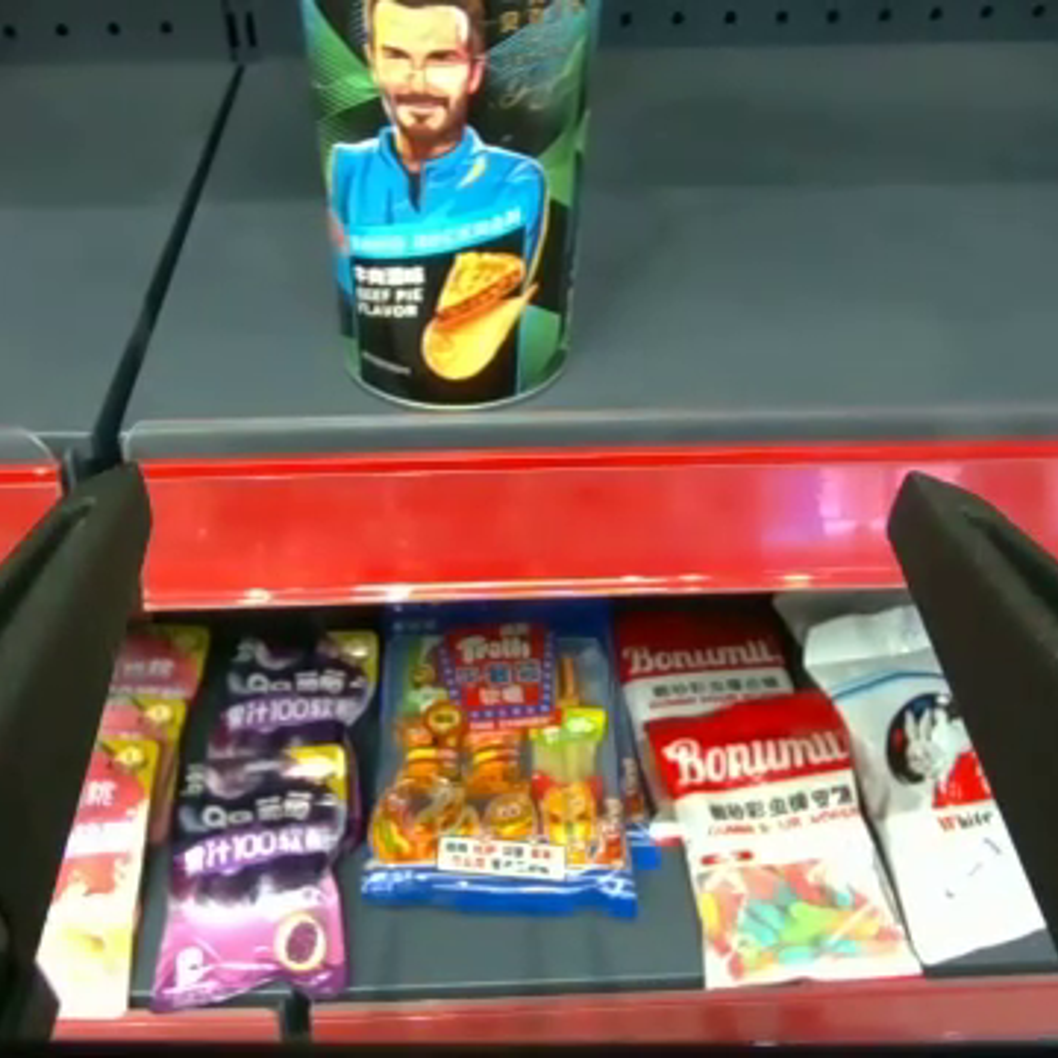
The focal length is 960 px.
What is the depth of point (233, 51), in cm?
42.5
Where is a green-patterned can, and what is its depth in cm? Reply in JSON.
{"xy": [445, 74], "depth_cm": 18.9}
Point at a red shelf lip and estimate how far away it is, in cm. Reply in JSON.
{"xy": [289, 530], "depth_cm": 23.4}
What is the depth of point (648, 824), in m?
0.589
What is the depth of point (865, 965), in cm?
52.9
